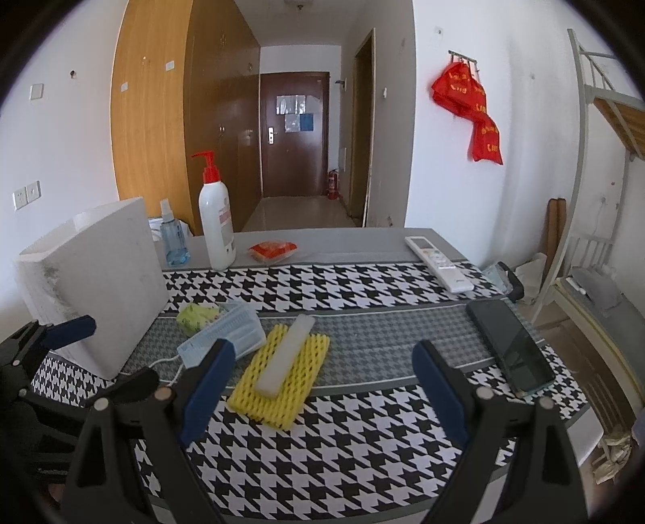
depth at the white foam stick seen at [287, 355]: 0.227 meters
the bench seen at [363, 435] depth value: 0.172 meters
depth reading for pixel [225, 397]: 0.200 meters
